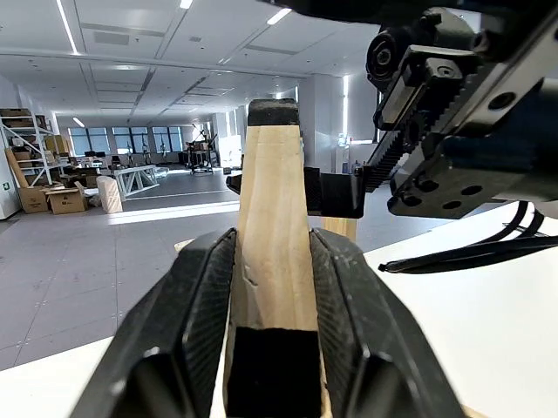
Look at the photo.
How long is the black cap in reality?
A. 90 millimetres
B. 174 millimetres
C. 47 millimetres
D. 24 millimetres
Answer: D
Compute the depth of the black cap in camera coordinates.
A. 61 millimetres
B. 126 millimetres
C. 29 millimetres
D. 264 millimetres
Answer: B
